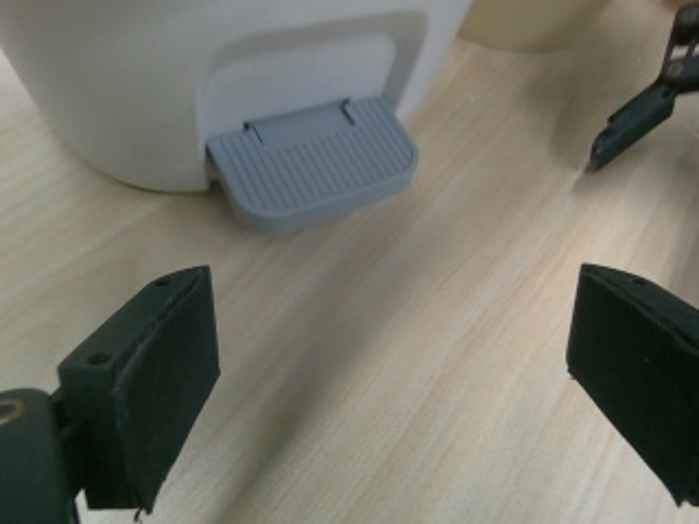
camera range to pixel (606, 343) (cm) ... 8.6
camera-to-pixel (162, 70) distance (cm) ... 12.6
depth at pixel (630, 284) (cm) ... 8.5
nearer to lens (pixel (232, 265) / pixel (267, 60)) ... pixel (267, 60)
